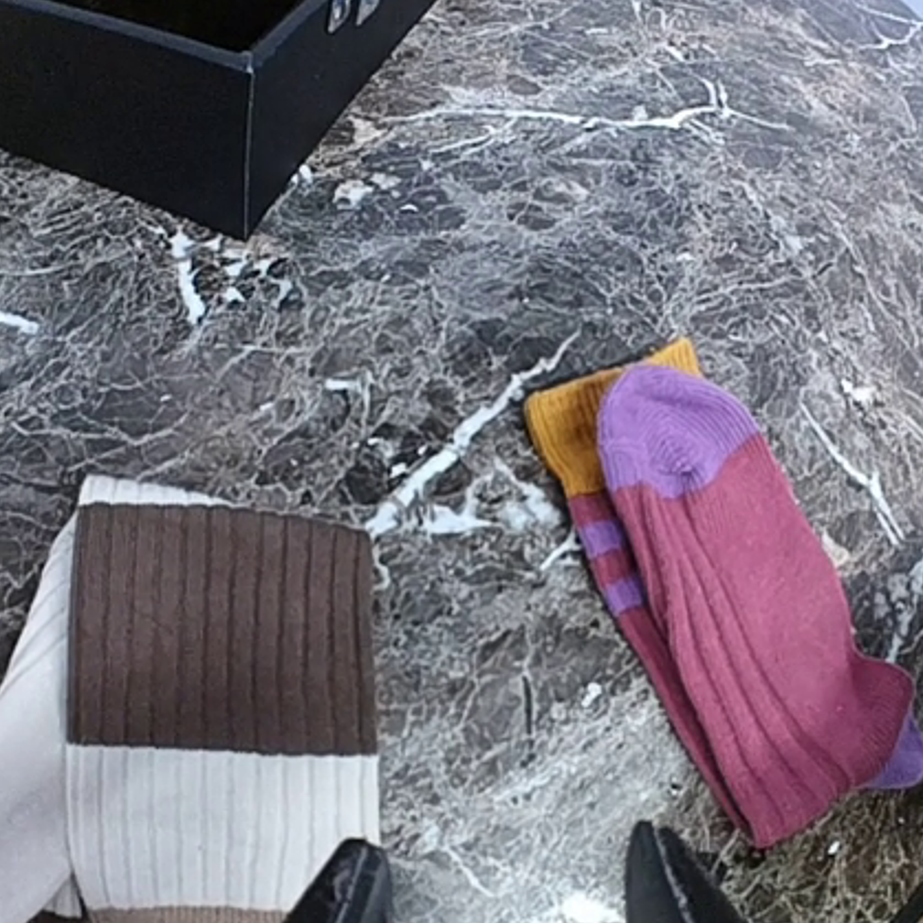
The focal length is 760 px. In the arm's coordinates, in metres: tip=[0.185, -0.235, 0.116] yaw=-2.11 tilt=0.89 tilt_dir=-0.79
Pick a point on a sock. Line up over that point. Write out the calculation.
Sock: at (802, 714)
Where the gripper would land: (390, 828)
Error right in the picture ~ 0.127 m
Error up in the picture ~ 0.028 m
Picture right, in the arm's axes = (cos(yaw), sin(yaw)) = (cos(-2.11), sin(-2.11)) = (-0.513, -0.858)
Picture up, in the arm's axes = (-sin(yaw), cos(yaw)) = (0.858, -0.513)
Move = error right * picture right + error up * picture up = 0.127 * (-0.513, -0.858) + 0.028 * (0.858, -0.513) = (-0.041, -0.123) m
Goal = tip + move = (0.185, -0.235) + (-0.041, -0.123) = (0.144, -0.358) m
Distance to move = sqrt((-0.041)**2 + (-0.123)**2) = 0.130 m
Lined up to begin with (within 0.02 m)? 0.130 >= 0.02, so no
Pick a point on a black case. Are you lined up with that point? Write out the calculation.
Black case: at (170, 67)
Where the gripper would land: (390, 828)
Error right in the picture ~ -0.084 m
Error up in the picture ~ 0.190 m
Picture right, in the arm's axes = (cos(yaw), sin(yaw)) = (cos(-2.11), sin(-2.11)) = (-0.513, -0.858)
Picture up, in the arm's axes = (-sin(yaw), cos(yaw)) = (0.858, -0.513)
Move = error right * picture right + error up * picture up = -0.084 * (-0.513, -0.858) + 0.190 * (0.858, -0.513) = (0.206, -0.025) m
Goal = tip + move = (0.185, -0.235) + (0.206, -0.025) = (0.391, -0.260) m
Distance to move = sqrt(0.206**2 + (-0.025)**2) = 0.208 m
Lined up (within 0.02 m)? 0.208 >= 0.02, so no
